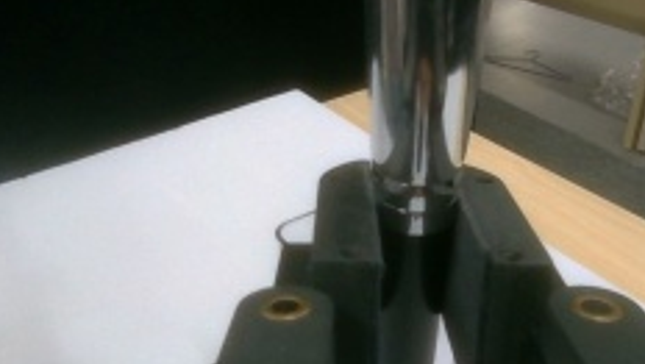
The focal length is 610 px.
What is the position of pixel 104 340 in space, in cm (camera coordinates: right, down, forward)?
(-11.6, 8.5, 33.0)

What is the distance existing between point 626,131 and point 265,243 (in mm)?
1680

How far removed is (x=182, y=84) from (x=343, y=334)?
50.0cm

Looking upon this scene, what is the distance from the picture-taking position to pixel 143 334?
332 millimetres

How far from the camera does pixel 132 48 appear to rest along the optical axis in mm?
512

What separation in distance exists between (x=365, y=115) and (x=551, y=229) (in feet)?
0.712

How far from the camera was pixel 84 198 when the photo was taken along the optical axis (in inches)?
17.58

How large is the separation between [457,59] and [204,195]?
0.395 metres

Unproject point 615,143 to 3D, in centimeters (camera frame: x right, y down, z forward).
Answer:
(90.3, -12.0, 181.4)

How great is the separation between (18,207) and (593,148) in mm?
1709

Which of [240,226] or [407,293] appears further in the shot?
[240,226]

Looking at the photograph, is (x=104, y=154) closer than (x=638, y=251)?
No

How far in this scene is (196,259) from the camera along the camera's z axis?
1.257 feet

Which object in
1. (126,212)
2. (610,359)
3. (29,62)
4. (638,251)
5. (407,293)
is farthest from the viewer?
(29,62)

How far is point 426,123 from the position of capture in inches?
2.52

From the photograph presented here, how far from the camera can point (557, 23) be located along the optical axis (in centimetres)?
263.8

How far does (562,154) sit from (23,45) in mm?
1625

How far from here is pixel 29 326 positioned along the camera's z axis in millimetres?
342

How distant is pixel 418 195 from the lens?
72mm

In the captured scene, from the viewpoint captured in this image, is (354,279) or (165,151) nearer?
(354,279)

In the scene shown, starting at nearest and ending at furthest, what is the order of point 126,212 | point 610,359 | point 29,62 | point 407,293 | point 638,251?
1. point 610,359
2. point 407,293
3. point 638,251
4. point 126,212
5. point 29,62

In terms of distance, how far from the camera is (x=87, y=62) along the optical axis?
49.9 centimetres

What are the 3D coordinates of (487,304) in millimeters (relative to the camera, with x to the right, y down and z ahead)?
(20, 15, 73)
